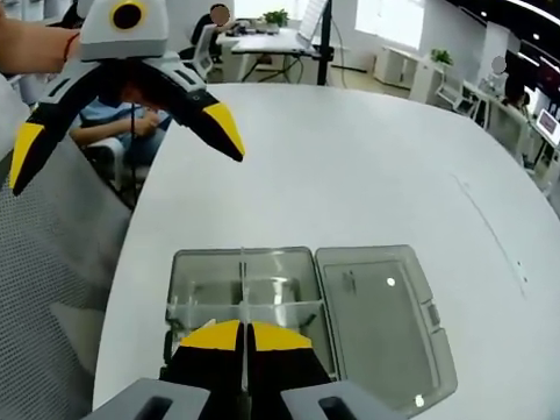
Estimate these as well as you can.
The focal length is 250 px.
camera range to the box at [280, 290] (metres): 0.22
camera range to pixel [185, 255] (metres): 0.19
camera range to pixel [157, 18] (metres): 0.13
